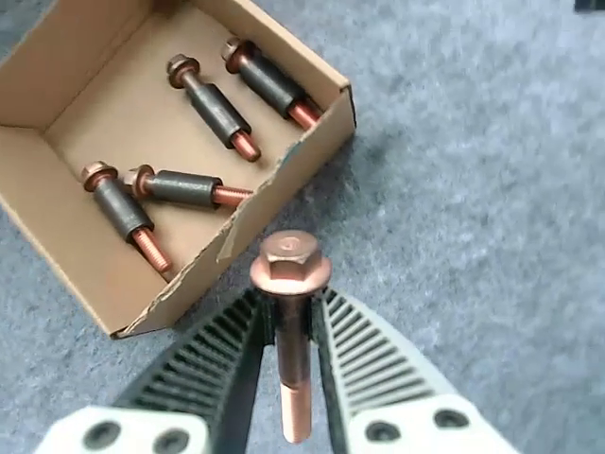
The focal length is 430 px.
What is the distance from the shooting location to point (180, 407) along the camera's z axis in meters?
0.082

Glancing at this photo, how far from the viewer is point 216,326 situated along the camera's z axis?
107 mm

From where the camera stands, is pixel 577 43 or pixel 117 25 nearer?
pixel 577 43

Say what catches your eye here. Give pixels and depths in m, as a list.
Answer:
- cardboard box (86, 57): 0.257 m
- bare copper bolt (288, 285): 0.117 m

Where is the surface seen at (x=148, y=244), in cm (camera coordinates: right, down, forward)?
(-8.5, 0.9, 23.5)

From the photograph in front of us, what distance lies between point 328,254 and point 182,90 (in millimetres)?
135

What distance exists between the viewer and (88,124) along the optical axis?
0.269 meters

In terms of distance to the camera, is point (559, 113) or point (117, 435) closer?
point (117, 435)

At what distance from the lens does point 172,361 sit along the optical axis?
9.4cm

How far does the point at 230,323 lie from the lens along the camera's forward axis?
4.31 inches

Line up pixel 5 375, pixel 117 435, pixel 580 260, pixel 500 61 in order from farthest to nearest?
1. pixel 5 375
2. pixel 500 61
3. pixel 580 260
4. pixel 117 435

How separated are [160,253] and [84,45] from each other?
0.432ft

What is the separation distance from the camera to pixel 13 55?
0.225 metres

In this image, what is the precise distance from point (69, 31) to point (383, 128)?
18.3 centimetres

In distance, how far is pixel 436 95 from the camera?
0.228 metres

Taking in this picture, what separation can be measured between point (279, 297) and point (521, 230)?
0.482ft

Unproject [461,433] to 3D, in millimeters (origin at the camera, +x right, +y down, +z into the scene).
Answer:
(27, 35, 72)

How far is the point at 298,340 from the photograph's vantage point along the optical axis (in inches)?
4.94
